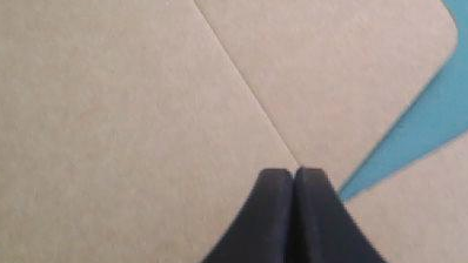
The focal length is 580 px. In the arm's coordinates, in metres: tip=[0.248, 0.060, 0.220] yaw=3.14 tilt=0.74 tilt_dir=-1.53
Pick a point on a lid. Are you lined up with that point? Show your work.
Lid: at (87, 96)
Where the gripper would land if lowered straight down: (298, 247)
Error right in the image ≈ -0.096 m
Error up in the image ≈ 0.064 m
Image right, in the arm's axes = (cos(yaw), sin(yaw)) = (cos(3.14), sin(3.14)) = (-1.000, 0.002)
Image up, in the arm's axes = (-sin(yaw), cos(yaw)) = (-0.002, -1.000)
Move = error right × image right + error up × image up = -0.096 × (-1.000, 0.002) + 0.064 × (-0.002, -1.000) = (0.096, -0.064) m
Target = tip + move = (0.248, 0.060) + (0.096, -0.064) = (0.344, -0.004) m
Length of the move = √(0.096² + (-0.064)²) = 0.115 m
Lined up (within 0.02 m)? 0.115 ≥ 0.02, so no
